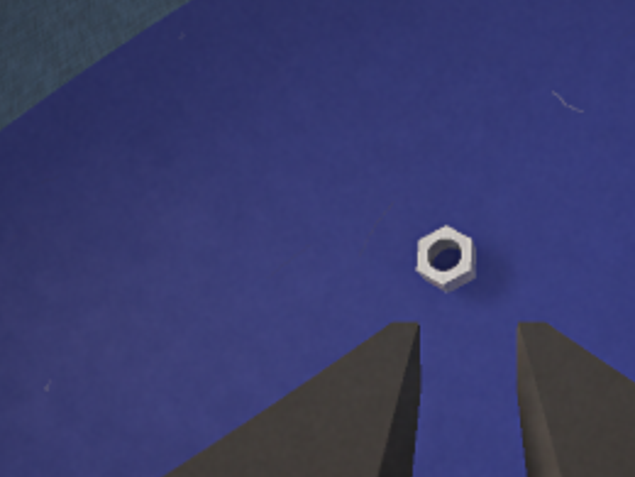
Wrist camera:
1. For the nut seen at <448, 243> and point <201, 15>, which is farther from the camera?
Point <201, 15>
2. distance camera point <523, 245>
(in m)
Roughly 0.267 meters
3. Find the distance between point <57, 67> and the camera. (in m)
Roughly 0.395 meters
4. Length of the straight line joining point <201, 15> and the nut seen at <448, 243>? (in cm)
Roughly 18.3 centimeters
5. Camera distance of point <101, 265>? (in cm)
Roughly 33.1 centimeters
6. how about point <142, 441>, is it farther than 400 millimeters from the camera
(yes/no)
No
